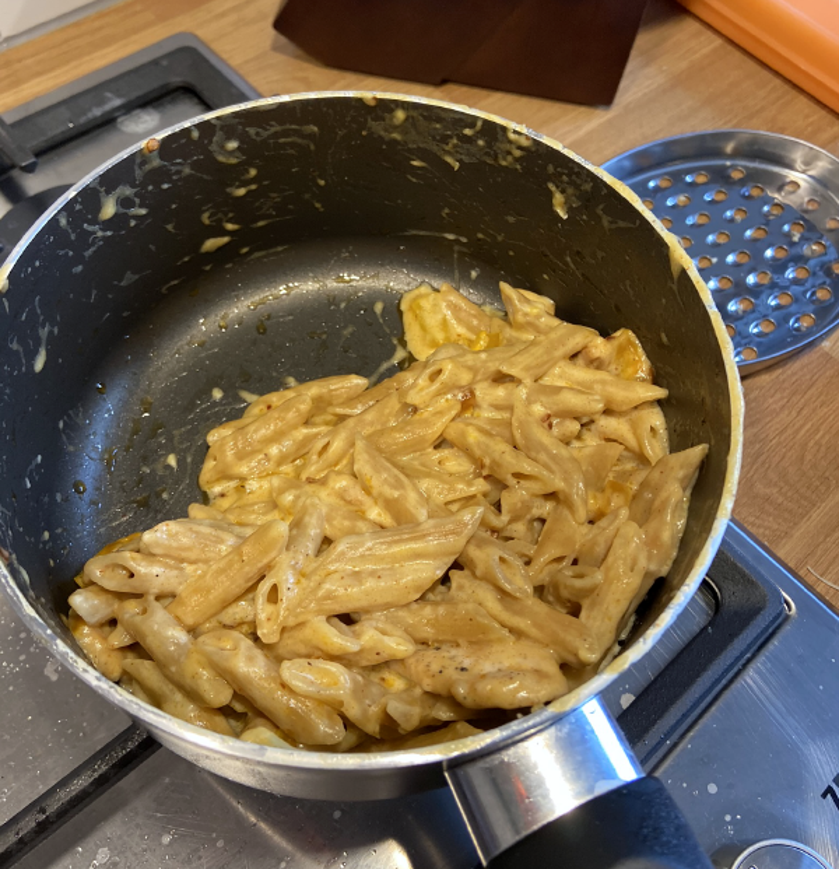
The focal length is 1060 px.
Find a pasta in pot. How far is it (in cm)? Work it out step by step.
Pixel: (404, 540)
Edges: (108, 675), (662, 423)
Apparent size = sqrt((662 - 108)^2 + (675 - 423)^2) = 609 px
Real size: about 17.9 cm
Depth = focal length * real size / apparent size = 1060 * 17.9 / 609 = 31.2 cm
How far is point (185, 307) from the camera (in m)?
0.393
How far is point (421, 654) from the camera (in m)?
0.295
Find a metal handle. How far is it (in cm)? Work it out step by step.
Pixel: (541, 778)
Edges: (464, 817), (622, 736)
Apparent size = sqrt((622 - 464)^2 + (817 - 736)^2) = 178 px
Real size: about 4.1 cm
Depth = focal length * real size / apparent size = 1060 * 4.1 / 178 = 24.4 cm
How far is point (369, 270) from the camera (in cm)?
40.6
